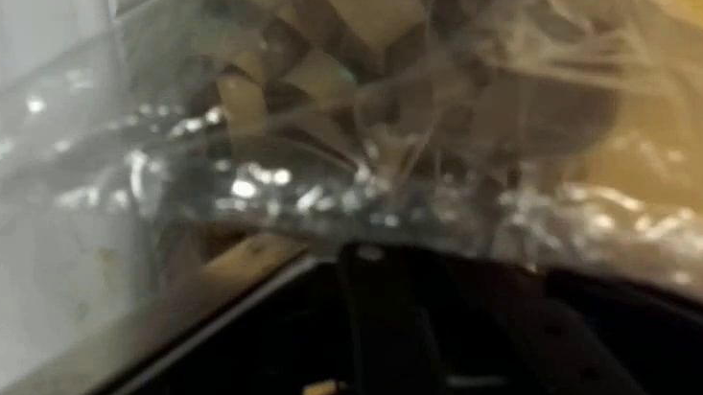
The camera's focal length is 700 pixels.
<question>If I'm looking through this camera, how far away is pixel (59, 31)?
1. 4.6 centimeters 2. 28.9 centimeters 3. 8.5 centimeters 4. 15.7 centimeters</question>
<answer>4.</answer>
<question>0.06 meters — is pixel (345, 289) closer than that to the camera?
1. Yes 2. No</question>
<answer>2.</answer>
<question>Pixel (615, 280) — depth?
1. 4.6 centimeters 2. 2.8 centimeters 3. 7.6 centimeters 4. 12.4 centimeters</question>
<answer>4.</answer>
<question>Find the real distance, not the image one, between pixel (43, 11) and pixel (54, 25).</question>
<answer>0.4 centimeters</answer>
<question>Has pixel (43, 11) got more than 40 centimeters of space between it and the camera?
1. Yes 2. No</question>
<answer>2.</answer>
